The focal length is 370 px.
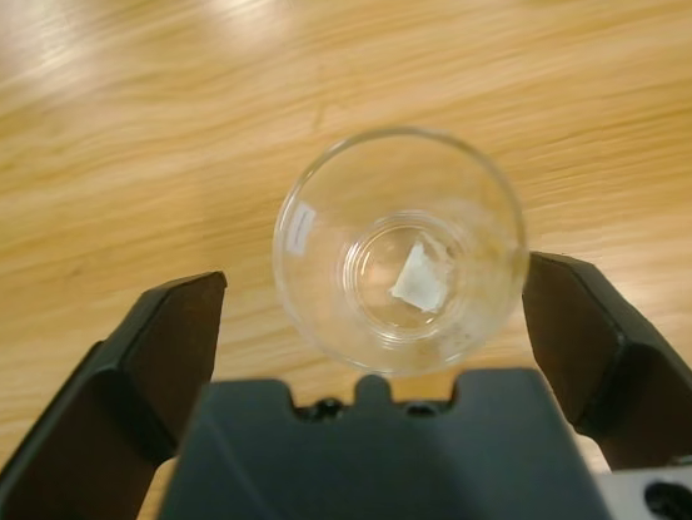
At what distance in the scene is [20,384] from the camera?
0.226m

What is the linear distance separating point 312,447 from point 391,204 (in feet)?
0.503

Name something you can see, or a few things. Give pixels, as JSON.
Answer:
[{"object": "glass", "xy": [398, 251]}]

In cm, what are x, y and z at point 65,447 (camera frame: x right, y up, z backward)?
(-4.7, -3.1, -6.2)

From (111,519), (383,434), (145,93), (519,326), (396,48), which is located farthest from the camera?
(145,93)

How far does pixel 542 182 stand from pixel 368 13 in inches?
5.01

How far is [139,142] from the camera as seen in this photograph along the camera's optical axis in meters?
0.229

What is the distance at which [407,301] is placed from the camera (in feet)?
0.591

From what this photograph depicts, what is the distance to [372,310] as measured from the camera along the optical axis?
18.4 cm

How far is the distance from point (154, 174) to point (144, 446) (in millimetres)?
180

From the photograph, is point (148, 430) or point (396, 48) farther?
point (396, 48)

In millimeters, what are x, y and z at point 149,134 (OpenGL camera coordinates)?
(-112, 71, -228)

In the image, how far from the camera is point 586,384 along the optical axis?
0.077 metres

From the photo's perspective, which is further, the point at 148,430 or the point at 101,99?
the point at 101,99

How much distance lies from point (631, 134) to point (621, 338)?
15.1 centimetres

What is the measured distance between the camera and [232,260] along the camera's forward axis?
0.678ft

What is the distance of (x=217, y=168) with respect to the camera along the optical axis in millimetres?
216

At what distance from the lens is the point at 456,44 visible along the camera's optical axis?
196 mm
